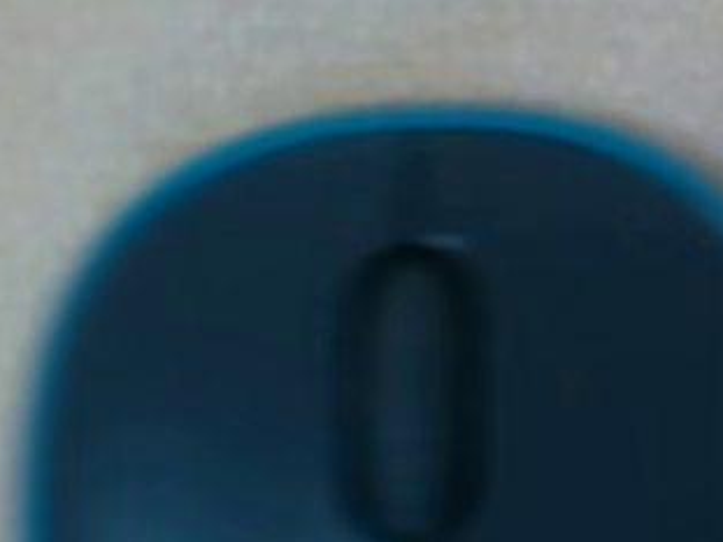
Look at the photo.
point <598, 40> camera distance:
12.3 cm
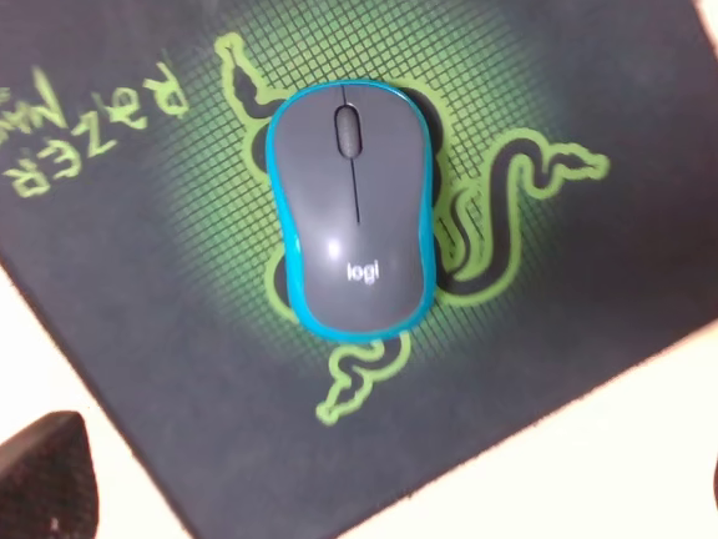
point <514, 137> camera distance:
29.4 cm
